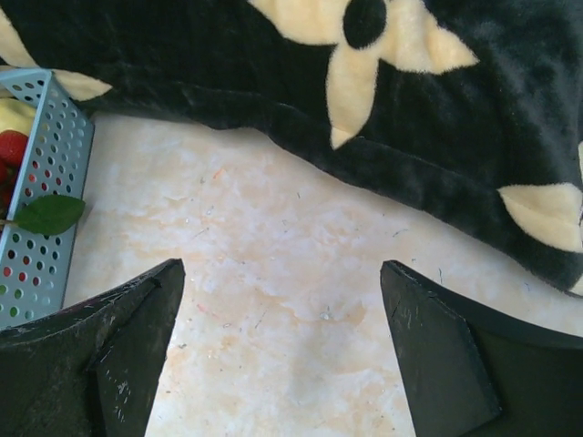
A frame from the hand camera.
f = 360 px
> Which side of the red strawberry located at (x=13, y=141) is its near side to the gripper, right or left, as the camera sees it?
right
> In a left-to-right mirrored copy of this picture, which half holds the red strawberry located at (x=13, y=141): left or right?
right
